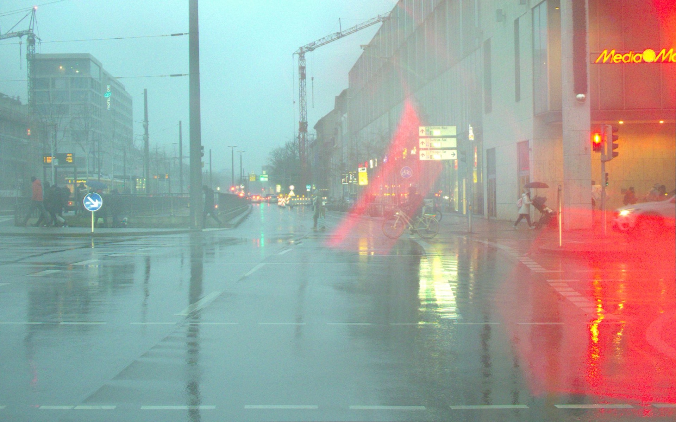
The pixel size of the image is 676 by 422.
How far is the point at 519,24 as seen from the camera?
55.6 m

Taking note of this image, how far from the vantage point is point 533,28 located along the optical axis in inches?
2197

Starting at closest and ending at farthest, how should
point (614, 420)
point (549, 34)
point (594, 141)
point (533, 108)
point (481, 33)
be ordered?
point (614, 420) → point (594, 141) → point (549, 34) → point (533, 108) → point (481, 33)

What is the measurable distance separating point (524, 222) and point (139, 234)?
621 inches

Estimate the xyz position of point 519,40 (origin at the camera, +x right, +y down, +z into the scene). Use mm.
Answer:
(8463, -7631, 55553)

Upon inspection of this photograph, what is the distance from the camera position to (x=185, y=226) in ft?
151

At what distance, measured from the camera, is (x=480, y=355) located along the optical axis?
56.3 m

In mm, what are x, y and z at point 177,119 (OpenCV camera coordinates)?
(-5198, -2864, 39750)

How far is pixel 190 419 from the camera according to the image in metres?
7.88

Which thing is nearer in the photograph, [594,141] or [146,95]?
[146,95]

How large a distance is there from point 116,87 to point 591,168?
58.5 feet

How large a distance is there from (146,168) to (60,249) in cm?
383

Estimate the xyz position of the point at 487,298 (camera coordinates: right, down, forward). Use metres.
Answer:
(7.11, 4.30, 56.67)

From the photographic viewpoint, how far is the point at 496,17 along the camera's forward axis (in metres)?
60.9

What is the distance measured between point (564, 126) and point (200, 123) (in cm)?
1572

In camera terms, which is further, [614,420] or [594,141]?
[594,141]

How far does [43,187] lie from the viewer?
128 ft

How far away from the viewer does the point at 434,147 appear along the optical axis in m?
56.8

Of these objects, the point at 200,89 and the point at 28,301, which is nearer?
the point at 28,301

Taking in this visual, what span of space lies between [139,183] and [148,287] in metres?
3.42

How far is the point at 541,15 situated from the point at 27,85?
74.2 feet

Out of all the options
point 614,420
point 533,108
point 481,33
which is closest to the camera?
point 614,420

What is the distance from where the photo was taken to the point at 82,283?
129 ft
